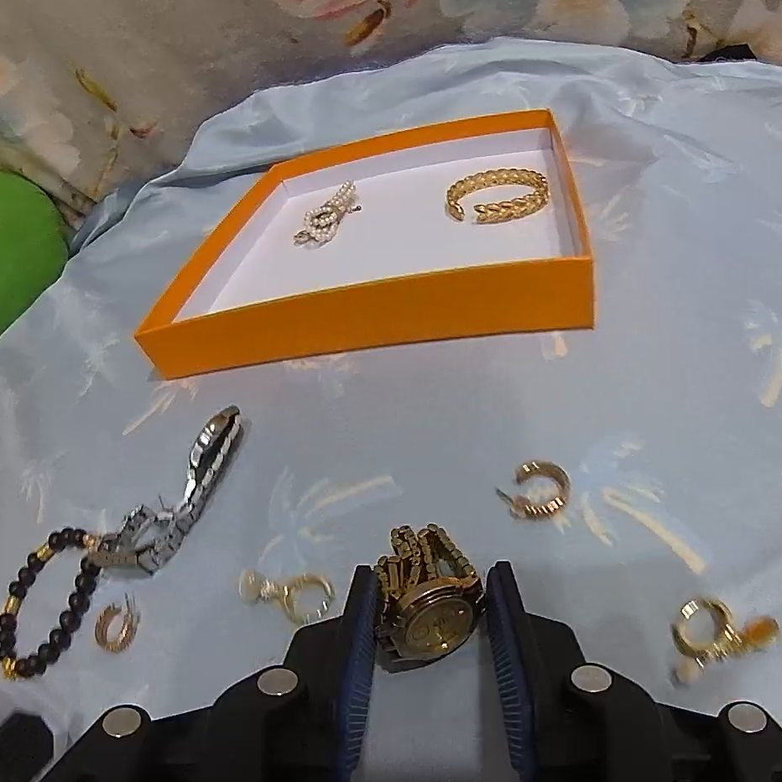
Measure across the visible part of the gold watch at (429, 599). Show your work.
Actual span ≈ 3.5 cm
Edge pixels: (427, 524), (431, 664)
Span in pixels = √((431 − 427)² + (664 − 524)²) = 140 px
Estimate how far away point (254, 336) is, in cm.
20.9
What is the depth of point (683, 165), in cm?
24.5
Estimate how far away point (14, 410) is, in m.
0.28
